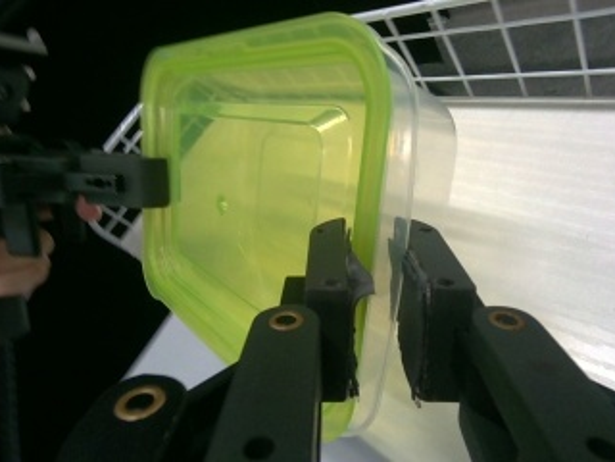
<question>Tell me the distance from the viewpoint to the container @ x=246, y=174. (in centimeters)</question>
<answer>18.6</answer>
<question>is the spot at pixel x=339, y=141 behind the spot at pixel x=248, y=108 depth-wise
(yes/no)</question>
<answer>No</answer>
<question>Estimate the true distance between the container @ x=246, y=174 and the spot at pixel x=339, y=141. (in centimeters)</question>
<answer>5.1</answer>
